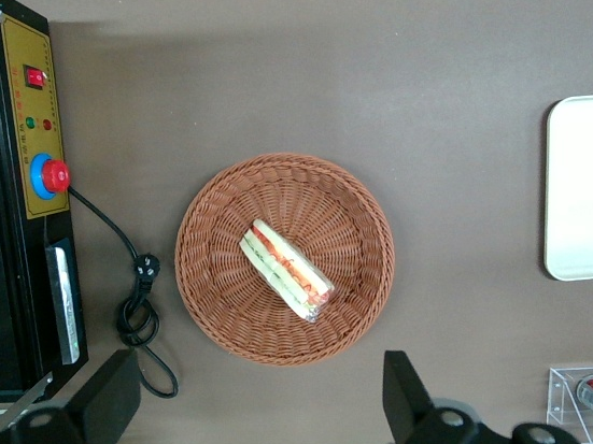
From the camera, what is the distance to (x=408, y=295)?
62.5 centimetres

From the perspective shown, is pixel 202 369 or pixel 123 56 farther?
pixel 202 369

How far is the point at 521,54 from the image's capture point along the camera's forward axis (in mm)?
573

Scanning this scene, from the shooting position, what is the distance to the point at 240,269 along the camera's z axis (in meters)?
0.600

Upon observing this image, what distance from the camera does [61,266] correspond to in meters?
0.506

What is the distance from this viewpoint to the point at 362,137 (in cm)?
58.7

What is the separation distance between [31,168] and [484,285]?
632mm

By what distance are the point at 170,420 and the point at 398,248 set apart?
444mm

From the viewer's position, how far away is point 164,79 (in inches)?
22.46

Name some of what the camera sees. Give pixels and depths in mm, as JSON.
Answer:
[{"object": "sandwich", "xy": [285, 270], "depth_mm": 518}, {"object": "tray", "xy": [591, 188], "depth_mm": 601}]

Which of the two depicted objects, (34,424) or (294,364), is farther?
(294,364)

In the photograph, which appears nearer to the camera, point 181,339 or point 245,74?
point 245,74

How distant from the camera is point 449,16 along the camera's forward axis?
1.851 ft

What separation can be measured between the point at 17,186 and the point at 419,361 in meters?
0.591

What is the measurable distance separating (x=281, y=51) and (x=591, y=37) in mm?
425

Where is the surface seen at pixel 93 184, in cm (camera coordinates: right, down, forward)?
(-28.9, -5.3, 59.1)

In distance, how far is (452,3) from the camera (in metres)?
0.562

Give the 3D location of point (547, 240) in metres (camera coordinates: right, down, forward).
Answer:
(0.366, 0.027, 0.606)
